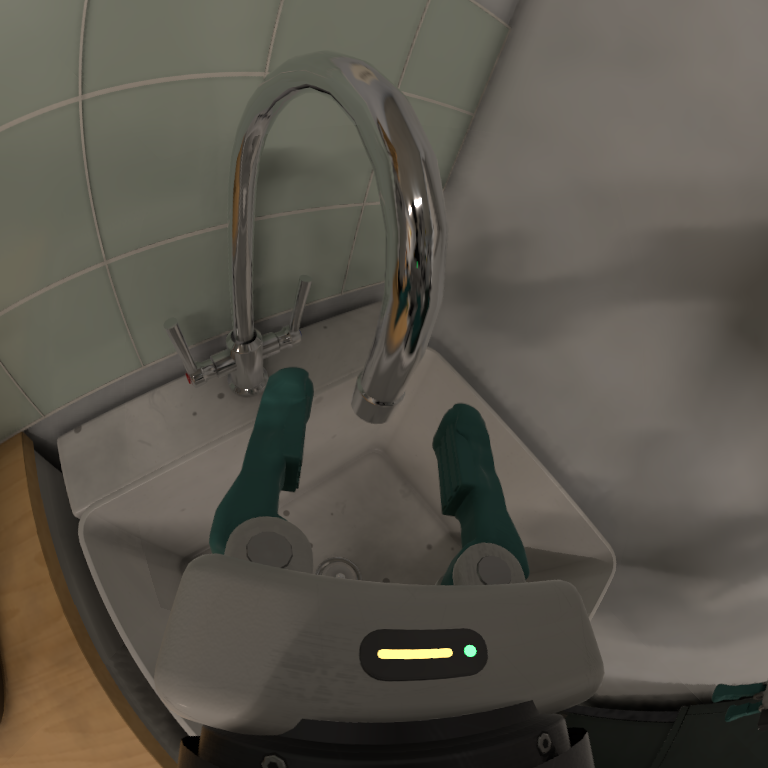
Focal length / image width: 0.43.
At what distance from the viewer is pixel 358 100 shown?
0.09 m

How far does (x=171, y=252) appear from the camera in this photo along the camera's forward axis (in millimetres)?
253

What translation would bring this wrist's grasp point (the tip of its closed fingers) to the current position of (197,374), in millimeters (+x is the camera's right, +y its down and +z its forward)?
(-197, -21, 193)

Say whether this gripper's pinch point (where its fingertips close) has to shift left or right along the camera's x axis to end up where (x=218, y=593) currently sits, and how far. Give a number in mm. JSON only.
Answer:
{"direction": "left", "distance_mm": 20}

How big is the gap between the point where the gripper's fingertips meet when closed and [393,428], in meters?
0.56

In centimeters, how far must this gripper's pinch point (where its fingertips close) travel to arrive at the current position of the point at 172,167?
26.5

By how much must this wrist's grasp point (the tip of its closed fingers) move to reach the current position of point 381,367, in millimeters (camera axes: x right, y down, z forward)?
(2, -18, 18)

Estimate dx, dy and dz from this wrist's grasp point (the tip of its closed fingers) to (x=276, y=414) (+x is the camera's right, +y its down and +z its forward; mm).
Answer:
(-29, -2, -28)

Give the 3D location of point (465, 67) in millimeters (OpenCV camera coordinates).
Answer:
(99, -386, 263)

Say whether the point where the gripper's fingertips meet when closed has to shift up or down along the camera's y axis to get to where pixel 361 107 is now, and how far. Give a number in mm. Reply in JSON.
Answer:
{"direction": "up", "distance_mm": 107}

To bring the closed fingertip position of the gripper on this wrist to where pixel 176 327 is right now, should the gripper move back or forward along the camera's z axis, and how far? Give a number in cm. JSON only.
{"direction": "forward", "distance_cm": 13.5}

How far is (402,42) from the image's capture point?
0.20 m

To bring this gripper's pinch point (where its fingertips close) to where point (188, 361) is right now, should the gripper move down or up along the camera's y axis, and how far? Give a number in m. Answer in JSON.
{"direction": "up", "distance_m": 0.034}

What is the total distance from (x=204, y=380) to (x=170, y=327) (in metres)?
0.09

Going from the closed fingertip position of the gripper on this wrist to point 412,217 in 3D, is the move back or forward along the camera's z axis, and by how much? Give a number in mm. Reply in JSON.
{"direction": "back", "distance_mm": 25}

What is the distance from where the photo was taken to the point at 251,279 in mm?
278

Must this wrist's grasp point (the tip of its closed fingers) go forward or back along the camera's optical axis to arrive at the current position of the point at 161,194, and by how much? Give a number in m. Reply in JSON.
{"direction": "forward", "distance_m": 0.081}

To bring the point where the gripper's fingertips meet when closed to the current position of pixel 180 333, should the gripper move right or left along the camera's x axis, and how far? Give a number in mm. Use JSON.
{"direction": "left", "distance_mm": 188}
